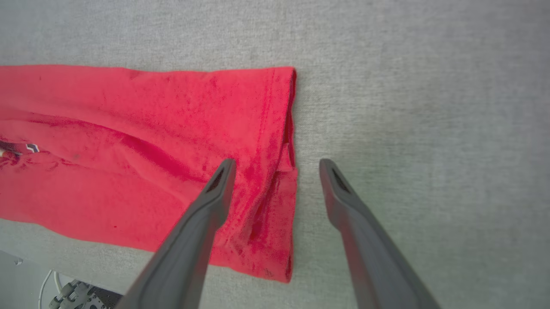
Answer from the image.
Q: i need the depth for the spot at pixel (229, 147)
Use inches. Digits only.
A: 5.7
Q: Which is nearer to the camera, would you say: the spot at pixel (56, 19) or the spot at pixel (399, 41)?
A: spot at pixel (399, 41)
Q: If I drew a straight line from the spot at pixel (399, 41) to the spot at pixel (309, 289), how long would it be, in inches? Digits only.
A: 6.6
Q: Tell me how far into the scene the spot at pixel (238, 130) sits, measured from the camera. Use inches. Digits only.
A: 5.6
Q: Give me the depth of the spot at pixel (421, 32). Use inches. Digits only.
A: 4.9
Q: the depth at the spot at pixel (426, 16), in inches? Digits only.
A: 4.9
